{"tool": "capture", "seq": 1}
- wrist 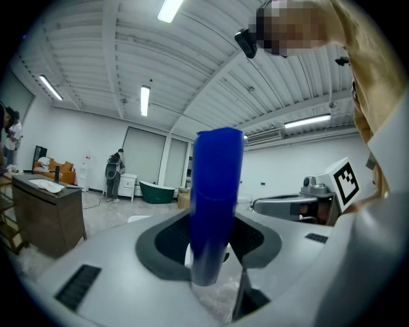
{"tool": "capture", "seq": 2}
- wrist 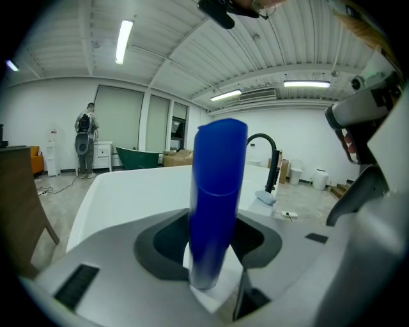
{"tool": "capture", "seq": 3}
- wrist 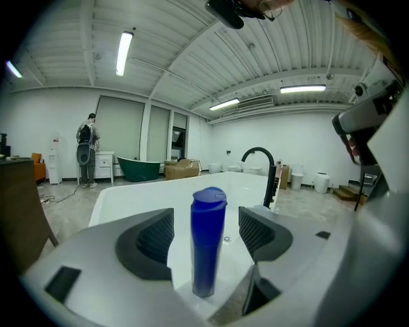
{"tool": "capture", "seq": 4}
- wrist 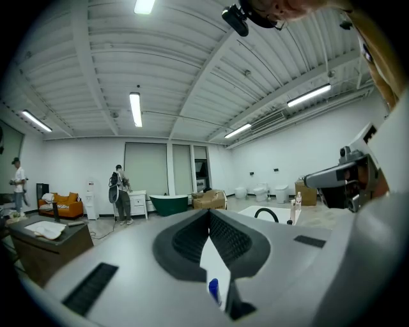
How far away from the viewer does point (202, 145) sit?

about 4.39 m

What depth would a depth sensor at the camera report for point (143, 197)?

about 2.45 m

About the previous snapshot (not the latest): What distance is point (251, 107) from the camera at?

about 2.96 m

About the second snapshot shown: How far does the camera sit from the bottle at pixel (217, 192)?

about 0.07 m

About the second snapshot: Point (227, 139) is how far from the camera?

about 0.07 m

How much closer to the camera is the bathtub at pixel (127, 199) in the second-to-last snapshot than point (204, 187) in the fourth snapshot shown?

3.83 m

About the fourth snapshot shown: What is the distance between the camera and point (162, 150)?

about 3.56 m

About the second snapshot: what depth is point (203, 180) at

about 0.07 m

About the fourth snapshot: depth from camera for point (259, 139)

about 3.78 m

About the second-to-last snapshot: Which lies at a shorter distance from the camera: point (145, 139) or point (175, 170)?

point (175, 170)

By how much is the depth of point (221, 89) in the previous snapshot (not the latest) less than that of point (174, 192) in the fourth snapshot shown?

0.86 m

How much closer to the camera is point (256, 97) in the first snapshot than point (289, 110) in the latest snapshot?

0.56 m

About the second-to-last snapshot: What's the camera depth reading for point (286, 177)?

about 2.19 m

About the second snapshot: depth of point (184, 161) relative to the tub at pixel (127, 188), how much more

about 2.06 m

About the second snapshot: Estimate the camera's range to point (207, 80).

about 2.21 m

